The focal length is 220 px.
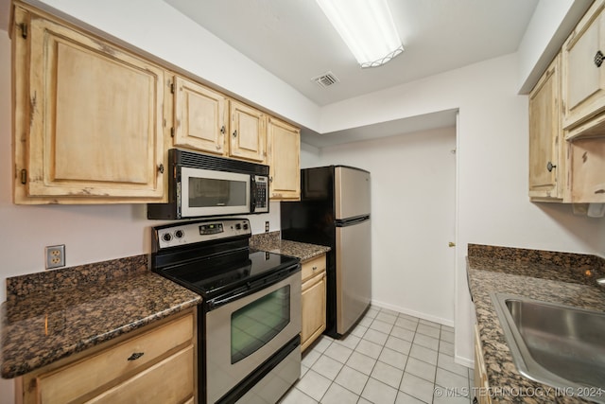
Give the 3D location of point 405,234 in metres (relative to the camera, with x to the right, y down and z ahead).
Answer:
(1.23, 0.39, 2.63)

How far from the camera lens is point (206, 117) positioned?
149 cm

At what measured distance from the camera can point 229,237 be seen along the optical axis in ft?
5.98

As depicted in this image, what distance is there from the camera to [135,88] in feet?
3.86

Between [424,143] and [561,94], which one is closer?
[561,94]

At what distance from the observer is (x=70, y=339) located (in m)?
0.76

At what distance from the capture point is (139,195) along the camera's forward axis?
119 centimetres

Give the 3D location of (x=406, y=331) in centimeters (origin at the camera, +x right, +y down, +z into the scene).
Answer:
(110, 136, 230)

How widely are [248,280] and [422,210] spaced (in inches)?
84.2

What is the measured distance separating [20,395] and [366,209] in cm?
260

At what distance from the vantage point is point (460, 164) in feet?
5.93

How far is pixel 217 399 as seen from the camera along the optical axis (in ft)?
3.71

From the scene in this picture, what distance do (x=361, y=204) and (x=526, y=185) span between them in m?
1.32

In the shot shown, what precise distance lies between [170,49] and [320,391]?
2.46 meters

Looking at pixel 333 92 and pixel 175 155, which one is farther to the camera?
pixel 333 92

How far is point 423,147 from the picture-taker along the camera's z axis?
98.1 inches

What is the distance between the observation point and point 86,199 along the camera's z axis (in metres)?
1.04

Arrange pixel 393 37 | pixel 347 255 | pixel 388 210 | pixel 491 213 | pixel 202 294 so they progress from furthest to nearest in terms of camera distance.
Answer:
1. pixel 388 210
2. pixel 347 255
3. pixel 491 213
4. pixel 393 37
5. pixel 202 294

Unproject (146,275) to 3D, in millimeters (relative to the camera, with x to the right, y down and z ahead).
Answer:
(-966, 458, 1360)

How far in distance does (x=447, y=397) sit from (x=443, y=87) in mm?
2378

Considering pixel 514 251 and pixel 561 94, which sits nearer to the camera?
pixel 561 94

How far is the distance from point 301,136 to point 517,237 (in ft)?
7.28

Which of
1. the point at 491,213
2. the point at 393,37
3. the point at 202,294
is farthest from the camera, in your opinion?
the point at 491,213
